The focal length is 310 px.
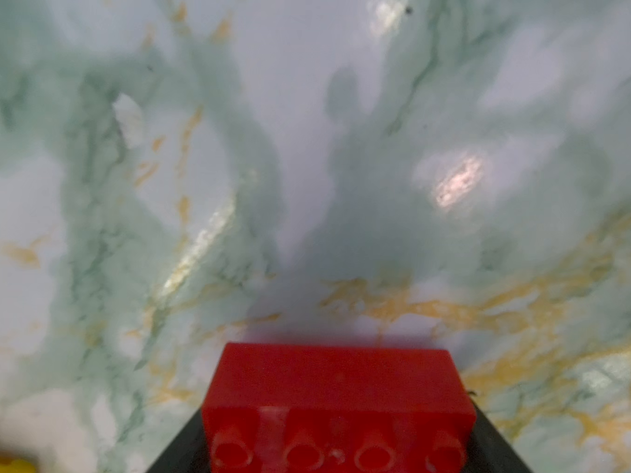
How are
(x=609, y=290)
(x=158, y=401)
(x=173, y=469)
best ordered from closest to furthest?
1. (x=173, y=469)
2. (x=609, y=290)
3. (x=158, y=401)

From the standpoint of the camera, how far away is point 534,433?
10.8 centimetres

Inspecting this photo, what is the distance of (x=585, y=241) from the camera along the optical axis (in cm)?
7.9

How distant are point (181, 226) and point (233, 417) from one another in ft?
0.15

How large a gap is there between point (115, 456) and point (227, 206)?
0.11 meters

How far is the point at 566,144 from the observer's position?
0.228 ft

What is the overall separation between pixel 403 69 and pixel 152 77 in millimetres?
55

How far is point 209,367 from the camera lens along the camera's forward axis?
0.340 ft

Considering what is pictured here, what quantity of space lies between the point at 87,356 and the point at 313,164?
0.309ft

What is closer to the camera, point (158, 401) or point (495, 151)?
point (495, 151)

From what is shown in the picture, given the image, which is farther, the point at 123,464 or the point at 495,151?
the point at 123,464

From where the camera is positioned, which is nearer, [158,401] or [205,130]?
[205,130]

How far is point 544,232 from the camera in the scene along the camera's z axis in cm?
7.8

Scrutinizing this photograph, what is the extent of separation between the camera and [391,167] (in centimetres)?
7.4

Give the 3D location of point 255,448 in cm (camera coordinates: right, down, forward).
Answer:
(-1.4, 4.7, 7.6)

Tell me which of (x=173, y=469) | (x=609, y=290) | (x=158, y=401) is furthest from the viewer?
(x=158, y=401)

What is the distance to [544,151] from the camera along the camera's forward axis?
0.07 m

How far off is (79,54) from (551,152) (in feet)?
0.35

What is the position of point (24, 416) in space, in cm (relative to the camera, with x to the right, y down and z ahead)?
(-10.3, 6.0, 11.8)

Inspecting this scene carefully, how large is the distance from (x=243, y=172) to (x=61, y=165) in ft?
0.15

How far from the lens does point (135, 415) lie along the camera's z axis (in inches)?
4.52

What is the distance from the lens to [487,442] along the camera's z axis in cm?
6.7

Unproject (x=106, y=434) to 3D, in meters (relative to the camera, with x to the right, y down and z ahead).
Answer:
(-0.076, 0.068, 0.120)
